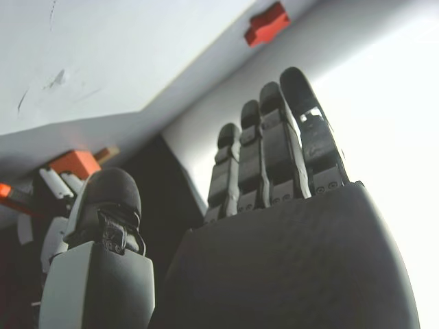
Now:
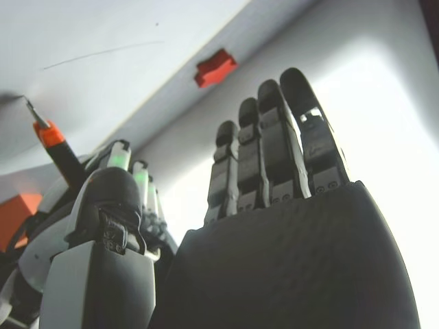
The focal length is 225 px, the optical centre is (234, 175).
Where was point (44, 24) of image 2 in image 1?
out of view
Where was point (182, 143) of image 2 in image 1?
[221, 110]
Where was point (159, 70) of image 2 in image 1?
[216, 20]
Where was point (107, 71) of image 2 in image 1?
[172, 13]
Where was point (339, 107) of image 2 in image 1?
[395, 72]
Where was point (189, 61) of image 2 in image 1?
[245, 12]
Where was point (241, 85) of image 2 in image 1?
[289, 47]
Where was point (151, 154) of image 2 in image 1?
[190, 121]
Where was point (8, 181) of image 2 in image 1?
[67, 131]
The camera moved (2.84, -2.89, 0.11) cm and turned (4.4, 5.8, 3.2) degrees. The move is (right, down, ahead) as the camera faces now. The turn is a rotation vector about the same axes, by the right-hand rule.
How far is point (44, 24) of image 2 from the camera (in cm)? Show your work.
Same point in image 1: out of view, so can't triangulate
Estimated depth ~ 11.4 cm
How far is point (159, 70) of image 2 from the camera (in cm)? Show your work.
Same point in image 1: (216, 20)
Lens distortion: small
Corrected for the turn = (216, 20) rotated by (-4.4, -5.8, -3.2) degrees = (186, 44)
Parallax in x = 186 - 159 = 27 px
Pixels from centre = 186 - 234 = -48 px
Depth = (focal length * move right - pixels from centre * move ahead) / parallax = (225 * 2.84 - (-48) * 0.11) / 27 = (639 - (-5.28)) / 27 = 644.28 / 27 = 23.9 cm
